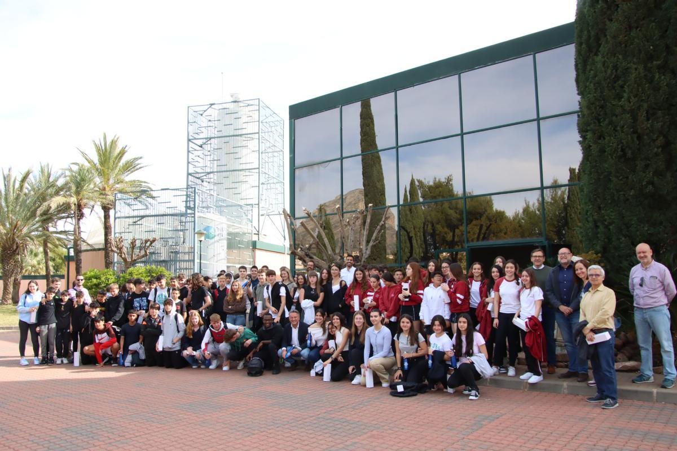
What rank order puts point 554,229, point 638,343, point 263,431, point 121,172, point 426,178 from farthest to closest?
point 121,172 → point 426,178 → point 554,229 → point 638,343 → point 263,431

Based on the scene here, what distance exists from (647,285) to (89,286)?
796 inches

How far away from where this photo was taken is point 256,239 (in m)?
44.2

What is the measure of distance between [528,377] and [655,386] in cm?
160

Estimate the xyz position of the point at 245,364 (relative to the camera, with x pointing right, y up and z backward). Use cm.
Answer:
(-187, -281, -1046)

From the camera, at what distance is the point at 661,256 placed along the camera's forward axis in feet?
27.3

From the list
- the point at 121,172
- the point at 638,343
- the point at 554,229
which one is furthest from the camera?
the point at 121,172

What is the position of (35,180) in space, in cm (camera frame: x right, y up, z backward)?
(-1837, 276, -3145)

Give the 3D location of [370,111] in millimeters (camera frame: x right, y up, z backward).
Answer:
(1090, 3906, -17719)

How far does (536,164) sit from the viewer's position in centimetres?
1432

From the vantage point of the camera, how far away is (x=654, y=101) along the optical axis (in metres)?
8.23

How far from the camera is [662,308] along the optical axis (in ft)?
22.2

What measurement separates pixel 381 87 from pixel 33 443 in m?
14.6

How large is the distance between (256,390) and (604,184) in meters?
6.76

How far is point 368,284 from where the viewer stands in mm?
9789

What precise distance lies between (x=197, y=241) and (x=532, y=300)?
19901 mm

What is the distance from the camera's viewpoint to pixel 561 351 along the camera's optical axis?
28.9 feet

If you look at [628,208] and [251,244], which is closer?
[628,208]

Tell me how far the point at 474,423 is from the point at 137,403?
467cm

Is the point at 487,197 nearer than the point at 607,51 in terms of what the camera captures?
No

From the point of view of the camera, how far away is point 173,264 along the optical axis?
25.7 m

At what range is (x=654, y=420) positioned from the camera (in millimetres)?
5719
